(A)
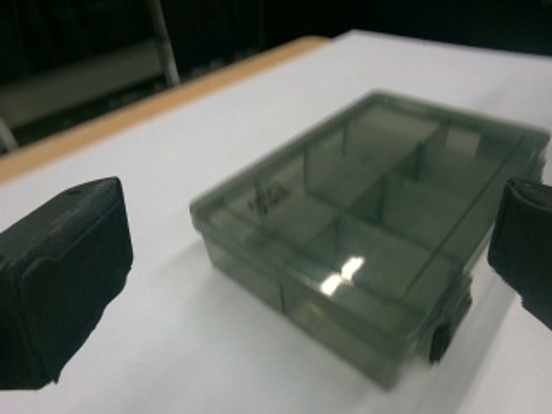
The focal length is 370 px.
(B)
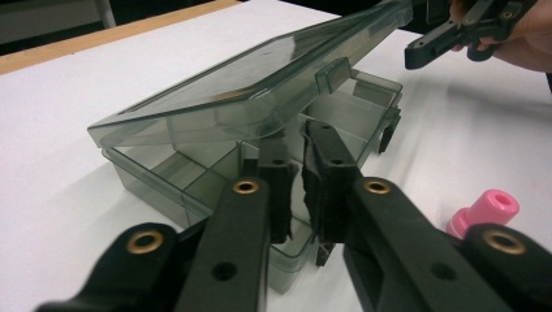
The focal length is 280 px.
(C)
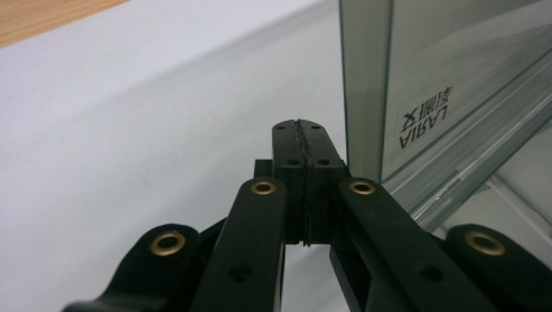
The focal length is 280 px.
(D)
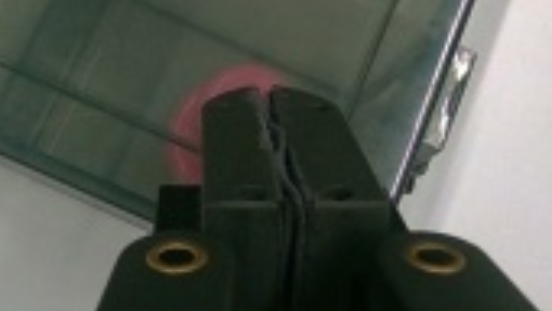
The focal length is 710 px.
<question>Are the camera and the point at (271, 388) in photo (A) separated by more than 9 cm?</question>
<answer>Yes</answer>
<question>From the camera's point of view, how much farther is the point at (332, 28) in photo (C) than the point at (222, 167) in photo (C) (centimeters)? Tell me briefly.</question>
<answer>About 5.0 cm.</answer>
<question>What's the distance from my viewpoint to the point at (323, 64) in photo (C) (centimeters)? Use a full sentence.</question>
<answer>The camera is 18.0 cm from the point at (323, 64) in photo (C).</answer>
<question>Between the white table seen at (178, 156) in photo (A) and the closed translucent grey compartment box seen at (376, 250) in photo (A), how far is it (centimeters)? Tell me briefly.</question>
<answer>Roughly 22.7 cm.</answer>
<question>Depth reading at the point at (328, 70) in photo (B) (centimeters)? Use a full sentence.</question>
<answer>The camera is 10.8 cm from the point at (328, 70) in photo (B).</answer>
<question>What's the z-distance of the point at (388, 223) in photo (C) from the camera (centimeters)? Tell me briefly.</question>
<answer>It's about 6.4 cm away.</answer>
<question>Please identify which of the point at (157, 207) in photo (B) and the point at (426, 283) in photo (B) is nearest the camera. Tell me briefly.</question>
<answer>Pretty sure it's the point at (426, 283) in photo (B).</answer>
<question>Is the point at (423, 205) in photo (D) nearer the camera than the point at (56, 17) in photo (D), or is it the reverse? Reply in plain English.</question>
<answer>The point at (56, 17) in photo (D), by the look of it.</answer>
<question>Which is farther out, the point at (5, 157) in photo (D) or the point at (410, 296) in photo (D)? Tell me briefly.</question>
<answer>Looks like the point at (5, 157) in photo (D).</answer>
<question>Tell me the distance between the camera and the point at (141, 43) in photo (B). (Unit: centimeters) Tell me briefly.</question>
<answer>The depth is 36.7 cm.</answer>
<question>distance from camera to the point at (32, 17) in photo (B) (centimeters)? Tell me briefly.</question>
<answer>Close to 127.7 cm.</answer>
